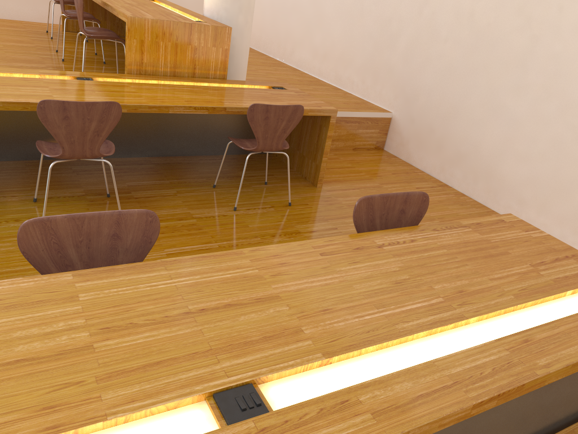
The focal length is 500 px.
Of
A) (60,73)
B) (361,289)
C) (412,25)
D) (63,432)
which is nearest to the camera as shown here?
(63,432)

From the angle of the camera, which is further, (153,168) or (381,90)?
(381,90)

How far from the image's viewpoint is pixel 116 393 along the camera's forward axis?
0.99 m

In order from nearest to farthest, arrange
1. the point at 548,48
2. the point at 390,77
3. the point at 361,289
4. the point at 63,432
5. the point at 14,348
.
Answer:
the point at 63,432
the point at 14,348
the point at 361,289
the point at 548,48
the point at 390,77

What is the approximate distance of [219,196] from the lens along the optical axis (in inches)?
132

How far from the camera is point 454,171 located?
168 inches

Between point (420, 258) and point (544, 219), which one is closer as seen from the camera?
point (420, 258)

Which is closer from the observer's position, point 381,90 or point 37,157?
point 37,157

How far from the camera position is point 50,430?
2.94 feet

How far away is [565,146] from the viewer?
343 cm

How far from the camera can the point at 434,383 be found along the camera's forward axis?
116cm

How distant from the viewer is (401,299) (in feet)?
4.81

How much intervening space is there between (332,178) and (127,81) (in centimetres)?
169

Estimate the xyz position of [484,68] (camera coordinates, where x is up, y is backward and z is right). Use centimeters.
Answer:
(116, -393, 154)

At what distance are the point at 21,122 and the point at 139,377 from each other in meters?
2.81

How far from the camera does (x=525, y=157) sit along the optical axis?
370 centimetres

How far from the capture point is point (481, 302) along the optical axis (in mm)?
1525

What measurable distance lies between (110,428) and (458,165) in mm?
3829

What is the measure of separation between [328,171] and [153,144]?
1407 millimetres

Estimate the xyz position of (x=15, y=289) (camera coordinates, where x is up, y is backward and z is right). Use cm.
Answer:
(-18, -122, -67)

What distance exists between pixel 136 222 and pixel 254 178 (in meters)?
2.27

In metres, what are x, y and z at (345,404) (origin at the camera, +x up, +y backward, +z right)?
(-0.40, -1.06, 0.12)

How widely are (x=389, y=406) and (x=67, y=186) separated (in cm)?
267
